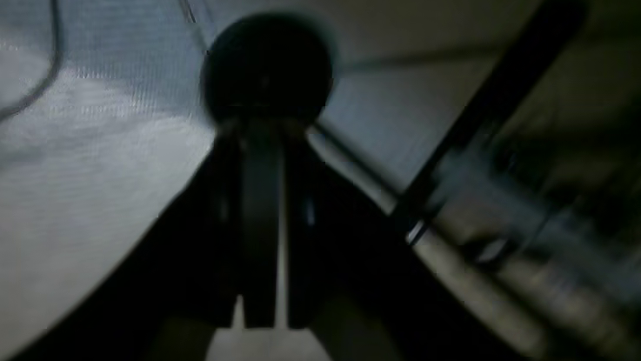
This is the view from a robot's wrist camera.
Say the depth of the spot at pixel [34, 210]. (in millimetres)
Approximately 637 mm.
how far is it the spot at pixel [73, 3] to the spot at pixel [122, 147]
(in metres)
I'd say 0.198 m.
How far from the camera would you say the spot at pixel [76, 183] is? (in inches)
It's roughly 25.7 in from the lens.
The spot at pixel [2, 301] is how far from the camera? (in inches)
Approximately 26.5 in.
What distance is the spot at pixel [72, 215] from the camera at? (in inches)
I'd say 26.3 in.
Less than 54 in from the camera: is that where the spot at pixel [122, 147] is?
Yes
